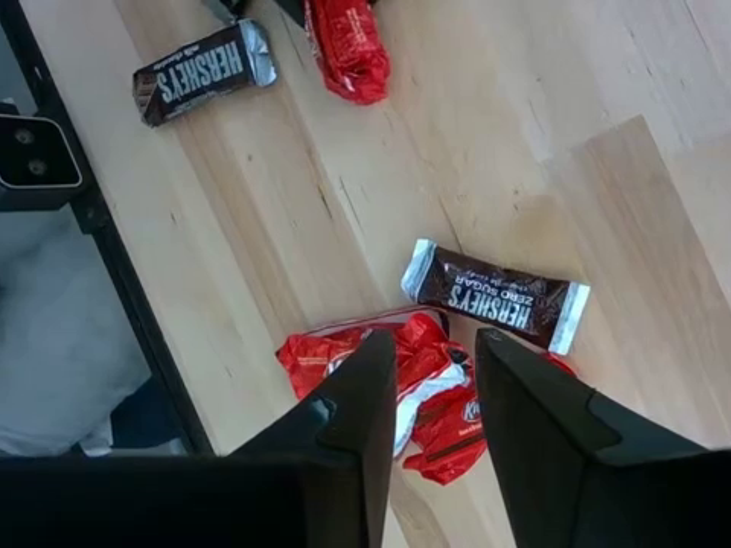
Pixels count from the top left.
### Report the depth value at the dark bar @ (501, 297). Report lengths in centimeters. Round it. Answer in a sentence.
The dark bar @ (501, 297) is at a depth of 20 centimeters.

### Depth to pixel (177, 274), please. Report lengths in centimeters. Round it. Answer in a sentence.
Pixel (177, 274) is at a depth of 29 centimeters.

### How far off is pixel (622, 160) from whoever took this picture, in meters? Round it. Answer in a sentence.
The range from the camera to pixel (622, 160) is 0.19 meters.

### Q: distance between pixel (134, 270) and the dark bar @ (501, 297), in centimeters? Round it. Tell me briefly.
Straight-line distance, pixel (134, 270) to the dark bar @ (501, 297): 22 centimeters.

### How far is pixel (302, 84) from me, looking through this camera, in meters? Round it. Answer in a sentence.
In this image, the depth of pixel (302, 84) is roughly 0.24 meters.

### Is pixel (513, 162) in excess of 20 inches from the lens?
No

